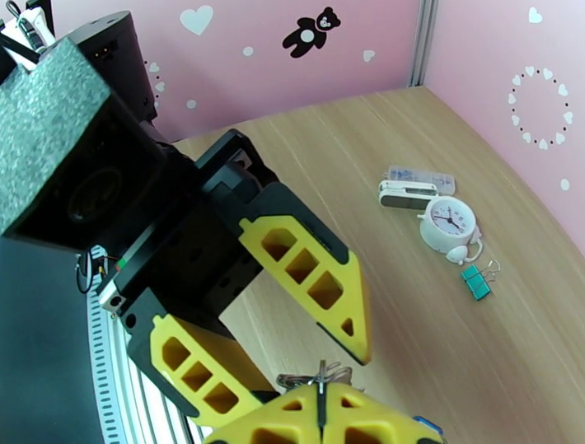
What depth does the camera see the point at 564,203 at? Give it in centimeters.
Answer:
approximately 51.6 centimeters
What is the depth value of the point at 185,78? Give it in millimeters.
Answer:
approximately 678 millimeters
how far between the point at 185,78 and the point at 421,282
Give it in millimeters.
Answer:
approximately 616 millimeters
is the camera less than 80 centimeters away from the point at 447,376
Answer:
yes
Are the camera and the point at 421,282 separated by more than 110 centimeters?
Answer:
no
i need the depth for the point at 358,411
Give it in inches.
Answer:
approximately 2.8 inches
